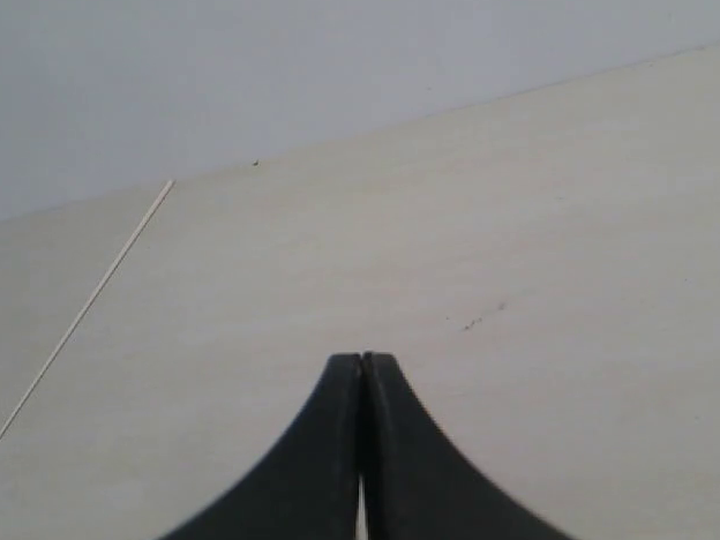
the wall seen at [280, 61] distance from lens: 24.2 inches
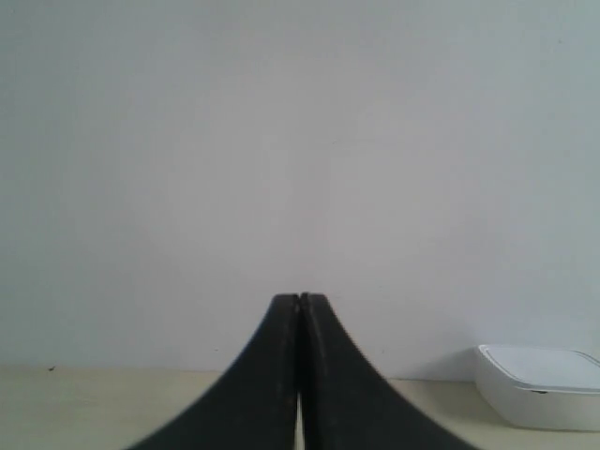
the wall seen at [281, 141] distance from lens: 24.8 inches
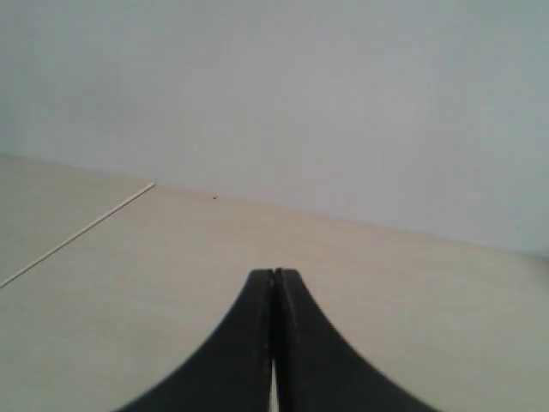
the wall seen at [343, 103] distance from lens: 24.2 inches
